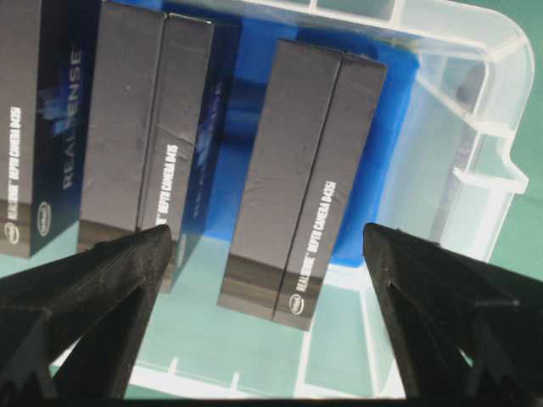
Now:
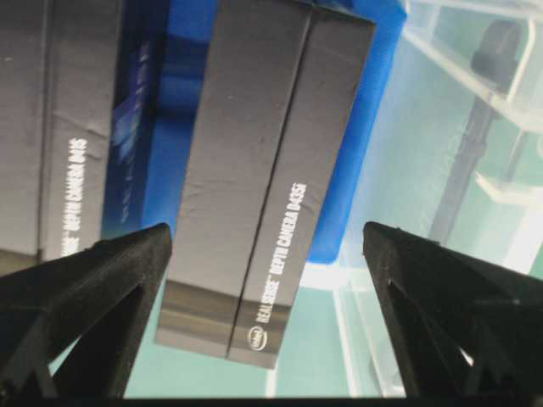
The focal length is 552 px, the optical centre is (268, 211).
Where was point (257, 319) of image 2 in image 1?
[297, 288]
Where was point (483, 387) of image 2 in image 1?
on the gripper
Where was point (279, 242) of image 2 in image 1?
[315, 226]
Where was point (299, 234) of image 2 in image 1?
[330, 221]
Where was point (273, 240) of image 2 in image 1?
[311, 224]
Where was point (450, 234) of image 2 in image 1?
[439, 213]
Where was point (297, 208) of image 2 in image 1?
[329, 200]
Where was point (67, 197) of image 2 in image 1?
[161, 187]
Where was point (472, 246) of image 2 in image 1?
[450, 216]
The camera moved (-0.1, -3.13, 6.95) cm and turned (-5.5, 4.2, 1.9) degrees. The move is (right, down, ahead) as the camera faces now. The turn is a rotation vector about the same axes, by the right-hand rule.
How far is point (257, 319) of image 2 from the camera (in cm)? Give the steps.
In image 1: (297, 288)
Lens distortion: small
With the camera's turn undone = (297, 288) rotated by (5.5, -4.2, -1.9) degrees = (258, 234)
Disparity in y = 234 - 319 = -85 px
Pixels from centre = 234 - 211 = 23 px
Depth = (focal length · move down - pixels from centre · move ahead) / disparity = (552 · (-3.13) - 23 · 6.95) / (-85) = (-1727.76 - 159.85) / (-85) = -1887.61 / (-85) = 22.2 cm
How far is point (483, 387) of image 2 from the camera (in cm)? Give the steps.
In image 1: it moves with the camera, so can't triangulate
Depth by eye ≈ 9.6 cm
